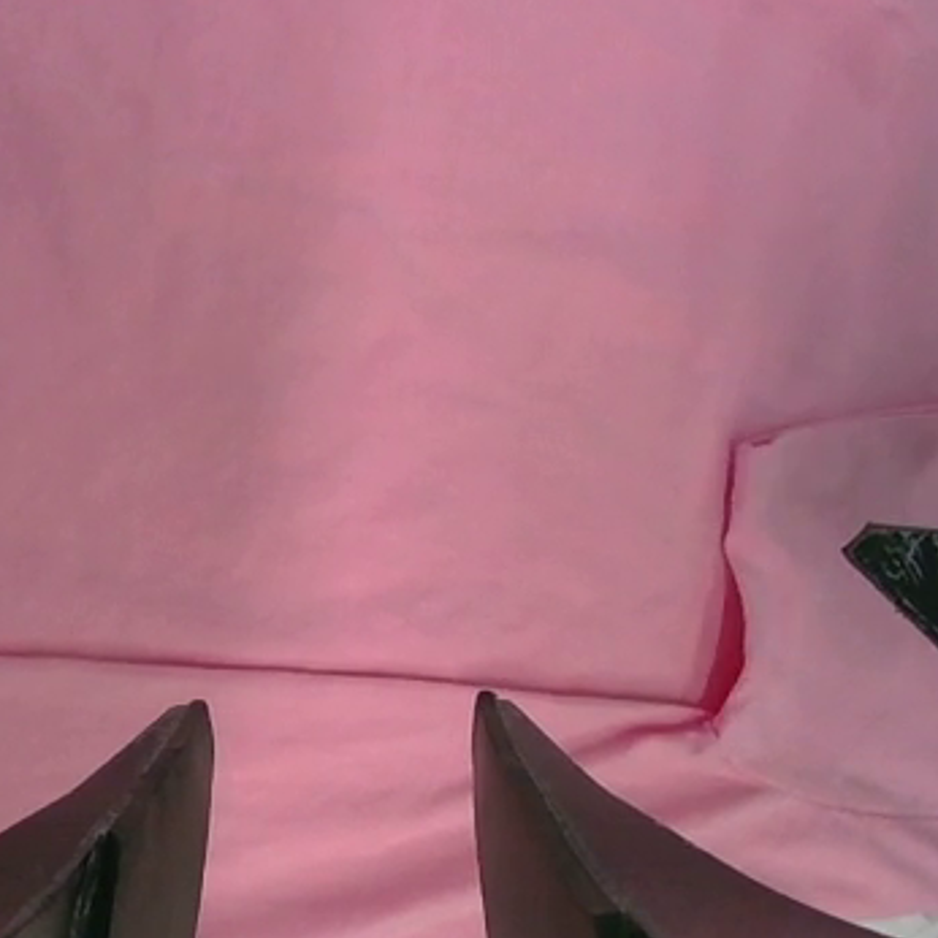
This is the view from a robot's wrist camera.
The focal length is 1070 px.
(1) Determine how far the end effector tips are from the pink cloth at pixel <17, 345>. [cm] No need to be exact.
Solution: About 15 centimetres straight-line.
